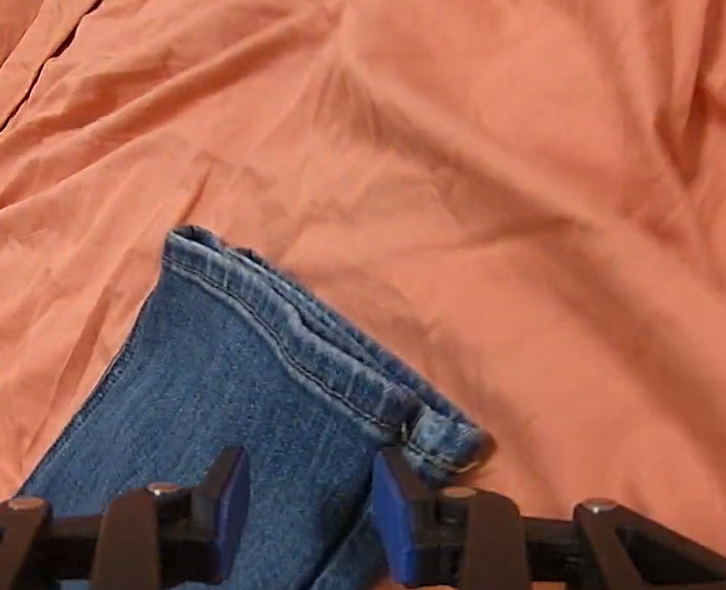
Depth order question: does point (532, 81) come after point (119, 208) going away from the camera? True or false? false
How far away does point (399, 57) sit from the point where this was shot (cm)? roughly 23.9cm
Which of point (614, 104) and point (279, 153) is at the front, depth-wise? point (614, 104)
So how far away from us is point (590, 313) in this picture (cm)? roughly 17.2cm
